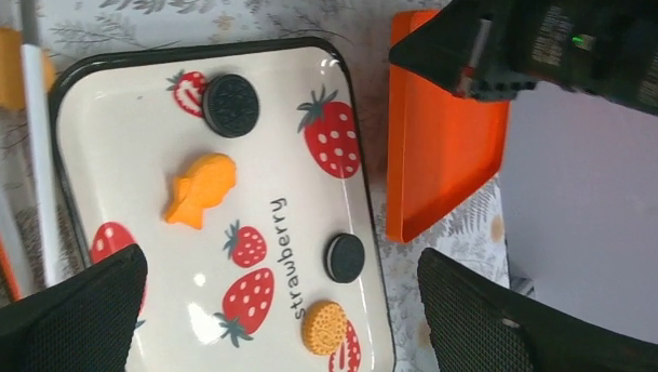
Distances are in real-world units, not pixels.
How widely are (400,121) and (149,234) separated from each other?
0.226m

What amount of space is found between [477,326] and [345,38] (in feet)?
1.269

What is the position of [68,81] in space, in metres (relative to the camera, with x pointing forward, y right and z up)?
(0.258, -0.151, 0.061)

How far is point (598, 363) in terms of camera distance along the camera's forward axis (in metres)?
0.065

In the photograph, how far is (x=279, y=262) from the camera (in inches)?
15.15

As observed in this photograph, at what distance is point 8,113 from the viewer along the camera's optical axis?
0.794 feet

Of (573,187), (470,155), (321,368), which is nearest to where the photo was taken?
(321,368)

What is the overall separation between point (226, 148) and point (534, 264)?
24.38 inches

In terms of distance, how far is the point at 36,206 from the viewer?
0.252 metres

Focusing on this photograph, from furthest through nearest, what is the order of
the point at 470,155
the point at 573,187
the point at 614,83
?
the point at 573,187 > the point at 470,155 > the point at 614,83

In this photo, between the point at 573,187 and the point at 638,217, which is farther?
the point at 573,187

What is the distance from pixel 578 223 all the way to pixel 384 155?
39.6cm

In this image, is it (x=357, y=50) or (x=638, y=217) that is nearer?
(x=357, y=50)

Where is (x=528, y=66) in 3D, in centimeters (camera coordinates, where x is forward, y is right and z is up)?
(28.6, 11.8, 7.1)

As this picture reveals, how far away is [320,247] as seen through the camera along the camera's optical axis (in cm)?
42.2

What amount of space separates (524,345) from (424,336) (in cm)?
49.9

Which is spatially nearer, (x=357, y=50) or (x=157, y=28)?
(x=157, y=28)

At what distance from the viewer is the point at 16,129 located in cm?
24.5

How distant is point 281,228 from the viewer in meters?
0.386

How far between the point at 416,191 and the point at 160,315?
267 millimetres

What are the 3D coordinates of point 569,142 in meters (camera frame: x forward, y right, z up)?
(0.696, 0.344, 0.062)

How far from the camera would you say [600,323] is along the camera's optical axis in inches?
29.30

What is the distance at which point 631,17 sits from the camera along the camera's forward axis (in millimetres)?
246
